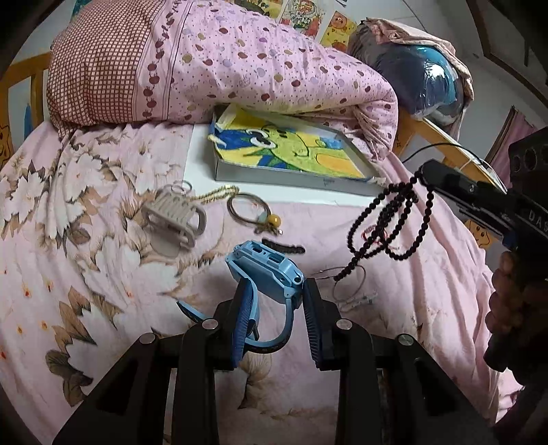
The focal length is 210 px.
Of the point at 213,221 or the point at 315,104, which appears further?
the point at 315,104

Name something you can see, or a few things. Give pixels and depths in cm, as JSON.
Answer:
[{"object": "blue watch", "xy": [265, 270], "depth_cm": 12.2}]

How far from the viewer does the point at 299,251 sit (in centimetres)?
24.3

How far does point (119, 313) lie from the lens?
5.01 inches

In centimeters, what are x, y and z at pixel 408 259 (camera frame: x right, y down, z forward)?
(22.7, 4.9, 30.4)

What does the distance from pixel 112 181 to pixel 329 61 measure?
494 mm

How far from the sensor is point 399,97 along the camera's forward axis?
49.2 cm

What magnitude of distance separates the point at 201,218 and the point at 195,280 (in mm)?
58

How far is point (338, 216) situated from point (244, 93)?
28.9 centimetres

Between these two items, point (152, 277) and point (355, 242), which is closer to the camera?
point (152, 277)

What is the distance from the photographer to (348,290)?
0.227 metres

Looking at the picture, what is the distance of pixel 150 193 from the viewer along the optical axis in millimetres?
228

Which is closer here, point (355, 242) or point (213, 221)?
point (213, 221)

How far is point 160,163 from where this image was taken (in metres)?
0.270

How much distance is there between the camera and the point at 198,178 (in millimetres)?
278

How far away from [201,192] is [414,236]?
385 mm

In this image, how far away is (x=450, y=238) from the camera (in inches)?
14.86

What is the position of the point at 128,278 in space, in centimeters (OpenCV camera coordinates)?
(-13.3, 4.3, 15.3)
